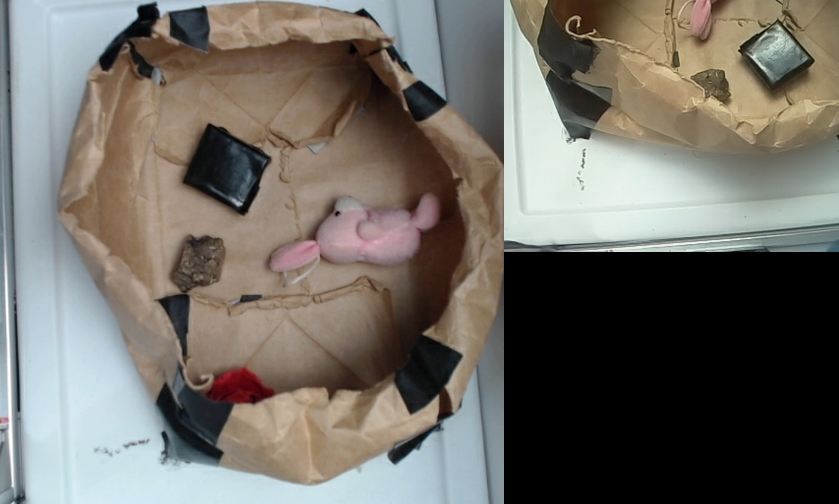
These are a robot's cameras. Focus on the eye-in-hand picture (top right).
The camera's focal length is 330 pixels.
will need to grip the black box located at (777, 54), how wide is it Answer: 4.2 cm
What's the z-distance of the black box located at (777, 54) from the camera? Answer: 26.4 cm
